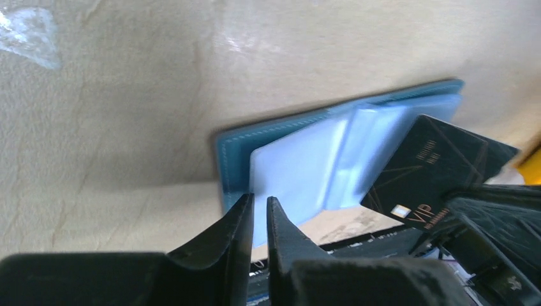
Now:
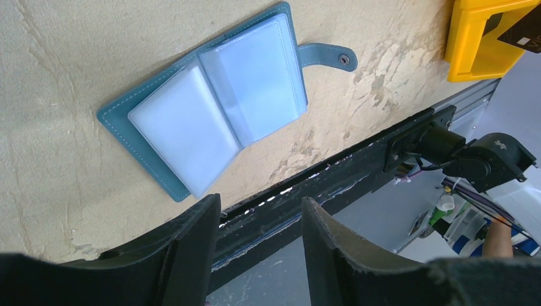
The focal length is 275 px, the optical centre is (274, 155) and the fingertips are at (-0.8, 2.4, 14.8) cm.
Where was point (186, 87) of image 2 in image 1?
[323, 136]
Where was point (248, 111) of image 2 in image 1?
[356, 178]
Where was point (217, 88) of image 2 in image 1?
[347, 147]
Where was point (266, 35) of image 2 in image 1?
[432, 112]
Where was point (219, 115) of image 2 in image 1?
[329, 173]
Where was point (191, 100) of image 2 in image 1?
[318, 150]
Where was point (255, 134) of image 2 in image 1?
[345, 201]
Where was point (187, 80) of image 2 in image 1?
[329, 129]
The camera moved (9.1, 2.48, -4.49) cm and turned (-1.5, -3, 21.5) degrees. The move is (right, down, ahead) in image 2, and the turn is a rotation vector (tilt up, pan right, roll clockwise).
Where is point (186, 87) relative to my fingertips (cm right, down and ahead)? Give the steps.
Same point in image 1: (323, 136)
Lens distortion: small
Without the rotation = (323, 136) rotated by (1.5, 3, -21.5) degrees = (326, 109)
Shift in x = 326 - 186 = 140 px
Pixels from centre = 326 - 274 = 52 px
Depth = (focal length * move right - pixels from centre * move ahead) / shift = (275 * 9.1 - 52 * (-4.49)) / 140 = (2502.5 - (-233.48)) / 140 = 2735.98 / 140 = 19.5 cm
Right of the camera = (x - centre x) * depth / focal length = (186 - 274) * 19.5 / 275 = -6.2 cm
Down from the camera = (y - centre y) * depth / focal length = (87 - 155) * 19.5 / 275 = -4.8 cm
Offset = (right, down, depth) - fingertips = (-6.2, -4.8, 19.5) - (-0.8, 2.4, 14.8) = (-5.4, -7.2, 4.7) cm
Would the fingertips close on that exact spot? no
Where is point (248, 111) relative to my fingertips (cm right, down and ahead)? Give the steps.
Same point in image 1: (356, 178)
Lens distortion: small
Without the rotation = (356, 178) rotated by (1.5, 3, -21.5) degrees = (373, 136)
Shift in x = 373 - 248 = 125 px
Pixels from centre = 373 - 274 = 99 px
Depth = (focal length * move right - pixels from centre * move ahead) / shift = (275 * 9.1 - 99 * (-4.49)) / 125 = (2502.5 - (-444.51)) / 125 = 2947.01 / 125 = 23.6 cm
Right of the camera = (x - centre x) * depth / focal length = (248 - 274) * 23.6 / 275 = -2.2 cm
Down from the camera = (y - centre y) * depth / focal length = (111 - 155) * 23.6 / 275 = -3.8 cm
Offset = (right, down, depth) - fingertips = (-2.2, -3.8, 23.6) - (-0.8, 2.4, 14.8) = (-1.4, -6.2, 8.8) cm
Would the fingertips close on that exact spot? no
